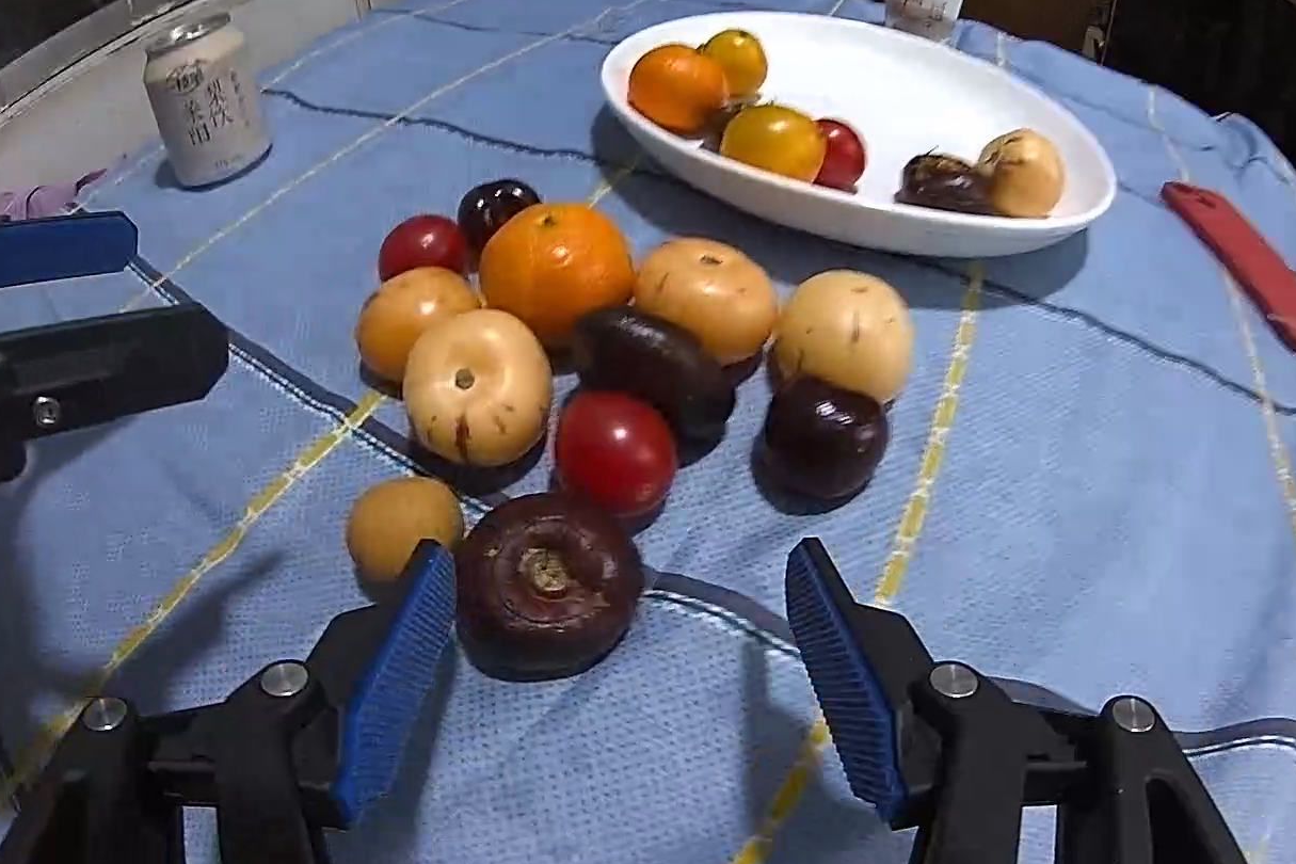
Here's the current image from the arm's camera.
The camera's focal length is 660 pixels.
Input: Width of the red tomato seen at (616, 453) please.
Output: About 3.0 cm across.
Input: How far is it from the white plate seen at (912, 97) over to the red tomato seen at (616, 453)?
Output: Estimated: 31.5 cm.
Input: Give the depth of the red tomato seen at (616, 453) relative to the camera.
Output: Estimated at 15.1 cm.
